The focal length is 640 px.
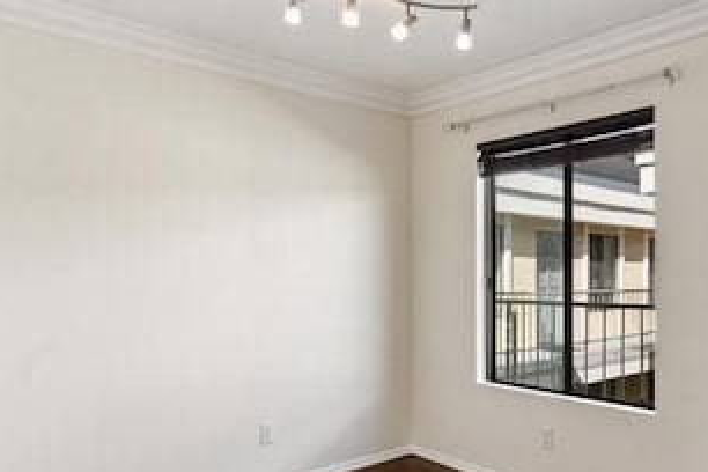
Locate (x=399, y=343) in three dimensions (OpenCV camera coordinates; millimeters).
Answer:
(329, 742, 4316)

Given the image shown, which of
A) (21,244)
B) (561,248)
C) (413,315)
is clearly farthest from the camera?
(413,315)

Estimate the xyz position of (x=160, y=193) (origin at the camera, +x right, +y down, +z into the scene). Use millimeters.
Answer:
(-946, -204, 3412)

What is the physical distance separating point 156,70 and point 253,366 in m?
1.63

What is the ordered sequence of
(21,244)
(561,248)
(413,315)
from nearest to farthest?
(21,244) → (561,248) → (413,315)

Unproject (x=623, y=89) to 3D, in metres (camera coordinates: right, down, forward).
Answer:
(1.38, -0.74, 3.12)

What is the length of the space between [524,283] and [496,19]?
66.7 inches

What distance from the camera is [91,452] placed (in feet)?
10.4

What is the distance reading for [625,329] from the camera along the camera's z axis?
3534mm

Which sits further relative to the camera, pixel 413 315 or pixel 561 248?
pixel 413 315

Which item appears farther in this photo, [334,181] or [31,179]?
[334,181]

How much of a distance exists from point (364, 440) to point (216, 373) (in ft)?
3.76

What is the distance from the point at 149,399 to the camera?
3319mm

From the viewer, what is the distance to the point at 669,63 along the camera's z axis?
2.92 metres

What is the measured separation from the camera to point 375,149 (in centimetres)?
426

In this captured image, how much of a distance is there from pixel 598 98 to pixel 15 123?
2.76 m

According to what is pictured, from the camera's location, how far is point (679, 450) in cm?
276

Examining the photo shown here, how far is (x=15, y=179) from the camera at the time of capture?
10.0 ft

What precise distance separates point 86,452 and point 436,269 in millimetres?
2235

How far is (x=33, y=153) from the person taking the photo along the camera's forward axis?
10.2 feet

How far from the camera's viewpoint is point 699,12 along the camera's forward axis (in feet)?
8.99

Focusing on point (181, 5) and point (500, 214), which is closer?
point (181, 5)

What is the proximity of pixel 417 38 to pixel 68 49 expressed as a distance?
1.64 meters
